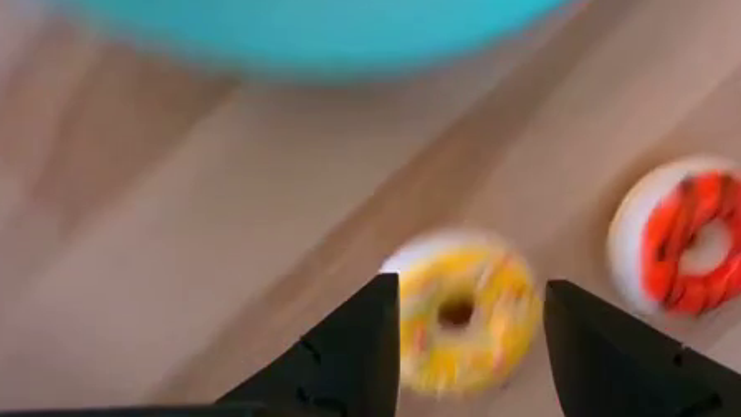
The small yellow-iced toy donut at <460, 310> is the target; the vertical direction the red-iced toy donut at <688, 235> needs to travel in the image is down.
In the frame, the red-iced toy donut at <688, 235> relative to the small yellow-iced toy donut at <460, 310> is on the right.
